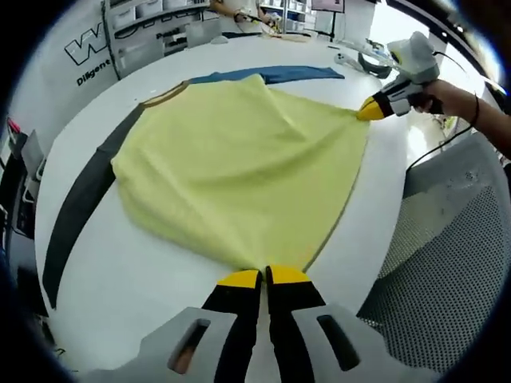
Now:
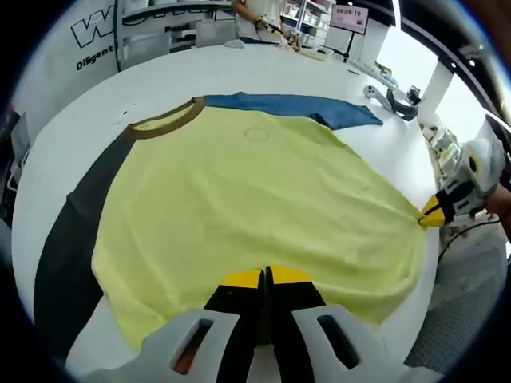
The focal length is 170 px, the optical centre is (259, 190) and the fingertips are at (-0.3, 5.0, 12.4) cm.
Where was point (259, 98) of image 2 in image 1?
[229, 73]
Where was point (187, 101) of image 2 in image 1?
[178, 84]
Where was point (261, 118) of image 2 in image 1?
[226, 83]
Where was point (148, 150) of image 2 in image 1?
[152, 111]
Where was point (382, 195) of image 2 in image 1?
[321, 112]
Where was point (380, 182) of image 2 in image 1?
[318, 105]
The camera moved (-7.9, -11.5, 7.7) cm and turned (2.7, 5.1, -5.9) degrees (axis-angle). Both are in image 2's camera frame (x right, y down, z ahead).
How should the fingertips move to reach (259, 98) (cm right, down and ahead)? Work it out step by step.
In image 1: (229, 73)
Lens distortion: too large to triangulate
Depth by eye ≈ 26.9 cm
Right of the camera ≈ 0.0 cm
Down from the camera ≈ -16.4 cm
From the fingertips = (right, down, depth) - fingertips = (0.0, -16.4, 26.9) - (-0.3, 5.0, 12.4) = (0.3, -21.4, 14.5) cm
Between the fingers? no
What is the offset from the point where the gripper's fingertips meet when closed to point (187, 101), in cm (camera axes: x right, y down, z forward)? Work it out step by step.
In image 1: (178, 84)
Lens distortion: too large to triangulate
Depth by eye ≈ 24.3 cm
Right of the camera ≈ -12.4 cm
Down from the camera ≈ -15.3 cm
From the fingertips = (right, down, depth) - fingertips = (-12.4, -15.3, 24.3) - (-0.3, 5.0, 12.4) = (-12.1, -20.3, 11.9) cm
Between the fingers? no
